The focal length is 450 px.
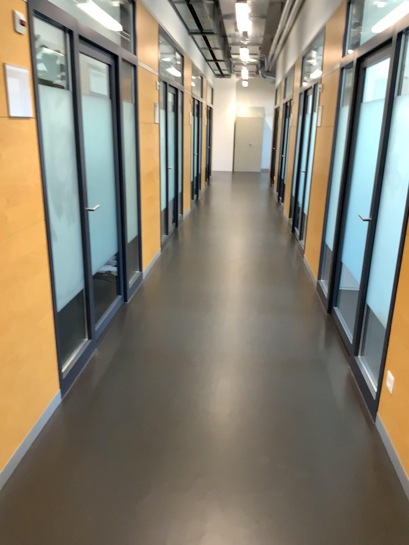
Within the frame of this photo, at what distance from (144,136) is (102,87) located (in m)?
1.27

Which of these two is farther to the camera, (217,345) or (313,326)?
(313,326)

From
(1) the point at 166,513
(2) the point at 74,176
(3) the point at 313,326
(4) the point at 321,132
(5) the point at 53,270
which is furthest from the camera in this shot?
(4) the point at 321,132

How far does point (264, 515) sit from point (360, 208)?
6.59 feet

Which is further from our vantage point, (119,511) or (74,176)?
(74,176)

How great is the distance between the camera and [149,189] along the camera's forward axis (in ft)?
16.3

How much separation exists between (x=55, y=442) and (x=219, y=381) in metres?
1.05

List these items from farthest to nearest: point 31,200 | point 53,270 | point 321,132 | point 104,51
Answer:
point 321,132
point 104,51
point 53,270
point 31,200

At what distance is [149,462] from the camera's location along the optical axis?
7.12ft

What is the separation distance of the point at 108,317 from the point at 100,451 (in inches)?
63.4

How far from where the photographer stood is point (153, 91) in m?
4.93

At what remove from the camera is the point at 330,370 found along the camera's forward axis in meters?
3.04

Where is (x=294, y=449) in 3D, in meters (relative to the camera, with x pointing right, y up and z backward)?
(0.46, -0.92, -2.29)

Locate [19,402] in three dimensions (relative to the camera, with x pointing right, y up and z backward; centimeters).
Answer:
(-86, -64, -212)

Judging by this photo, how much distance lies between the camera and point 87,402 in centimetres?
262

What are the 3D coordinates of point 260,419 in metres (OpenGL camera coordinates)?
(0.31, -0.85, -2.52)

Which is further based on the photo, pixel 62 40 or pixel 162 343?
pixel 162 343

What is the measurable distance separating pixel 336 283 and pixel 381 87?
5.50 feet

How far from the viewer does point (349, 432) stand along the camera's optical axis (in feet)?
7.96

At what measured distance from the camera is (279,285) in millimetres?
4605

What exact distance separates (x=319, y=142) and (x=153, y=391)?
2953 millimetres

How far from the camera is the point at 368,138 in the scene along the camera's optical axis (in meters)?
2.80

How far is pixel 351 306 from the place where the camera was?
3.74m
